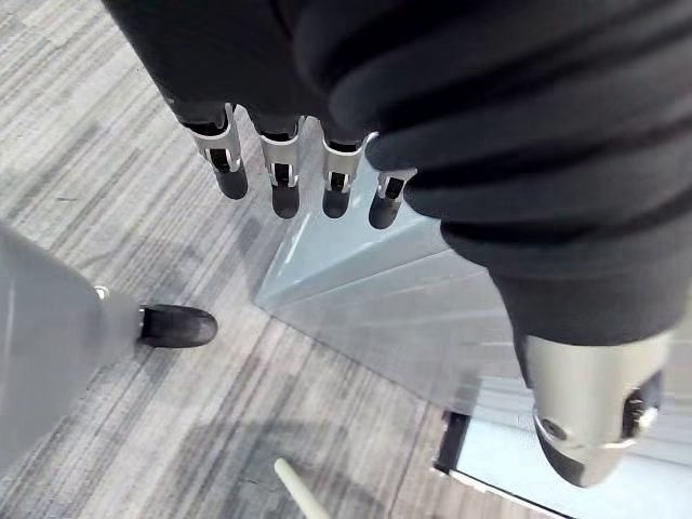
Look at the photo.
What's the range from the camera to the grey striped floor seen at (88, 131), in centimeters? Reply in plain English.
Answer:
56.8 cm.
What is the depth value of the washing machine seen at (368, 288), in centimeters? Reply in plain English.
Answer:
Looks like 30.8 cm.
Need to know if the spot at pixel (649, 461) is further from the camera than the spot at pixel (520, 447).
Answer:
Nope.
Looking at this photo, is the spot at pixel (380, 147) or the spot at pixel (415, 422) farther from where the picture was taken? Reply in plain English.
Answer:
The spot at pixel (415, 422) is further.
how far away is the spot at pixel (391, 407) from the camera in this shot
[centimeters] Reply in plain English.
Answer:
Around 70.2 cm.
